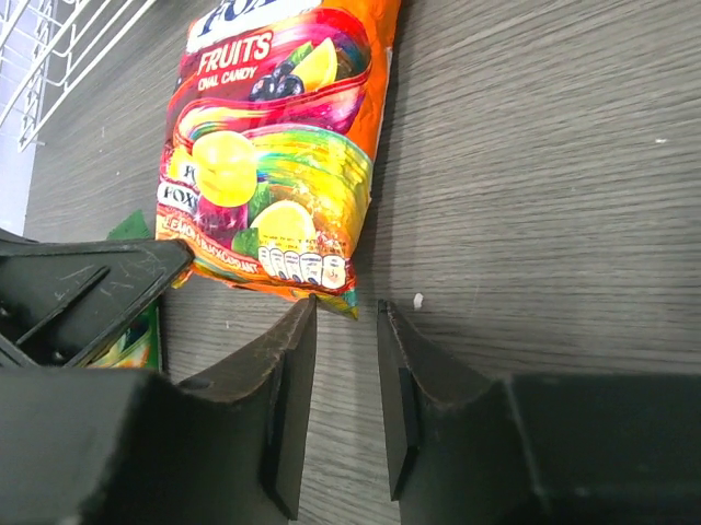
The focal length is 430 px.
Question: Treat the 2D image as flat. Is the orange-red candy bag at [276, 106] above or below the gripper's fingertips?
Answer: above

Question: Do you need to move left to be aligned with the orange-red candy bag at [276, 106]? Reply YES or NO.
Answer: YES

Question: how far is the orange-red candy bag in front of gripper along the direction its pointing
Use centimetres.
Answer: 5.7cm

